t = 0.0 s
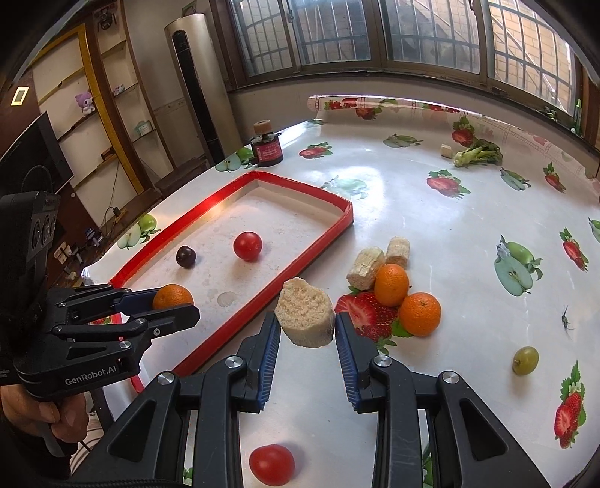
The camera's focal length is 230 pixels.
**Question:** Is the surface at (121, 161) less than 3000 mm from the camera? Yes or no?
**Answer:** yes

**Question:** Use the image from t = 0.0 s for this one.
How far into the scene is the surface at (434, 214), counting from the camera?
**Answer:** approximately 263 mm

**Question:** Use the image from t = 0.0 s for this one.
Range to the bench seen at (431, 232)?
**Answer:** approximately 244 mm

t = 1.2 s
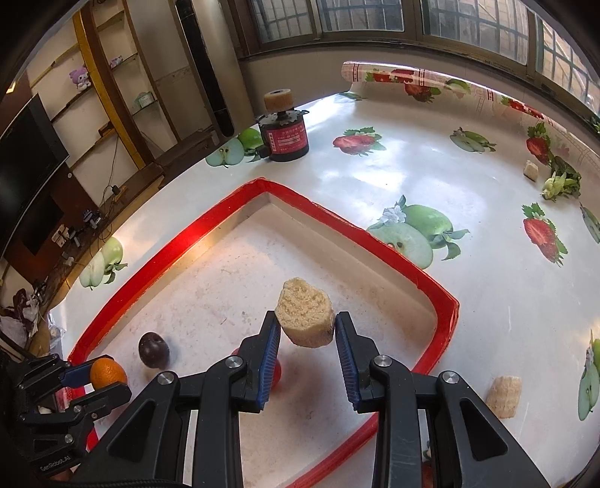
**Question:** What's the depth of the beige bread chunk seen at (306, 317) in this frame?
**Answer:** approximately 105 mm

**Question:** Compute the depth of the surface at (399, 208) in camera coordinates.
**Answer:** approximately 200 mm

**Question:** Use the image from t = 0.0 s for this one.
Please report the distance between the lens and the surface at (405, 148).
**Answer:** approximately 408 mm

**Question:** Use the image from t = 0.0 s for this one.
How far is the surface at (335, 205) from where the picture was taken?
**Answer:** approximately 274 mm

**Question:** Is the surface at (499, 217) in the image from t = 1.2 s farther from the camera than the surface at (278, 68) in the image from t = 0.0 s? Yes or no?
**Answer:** no

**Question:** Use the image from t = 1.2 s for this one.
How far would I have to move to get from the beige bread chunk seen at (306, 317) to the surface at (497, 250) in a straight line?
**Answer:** approximately 181 mm

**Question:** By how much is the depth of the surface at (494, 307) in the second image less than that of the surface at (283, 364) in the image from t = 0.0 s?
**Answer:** 47 mm

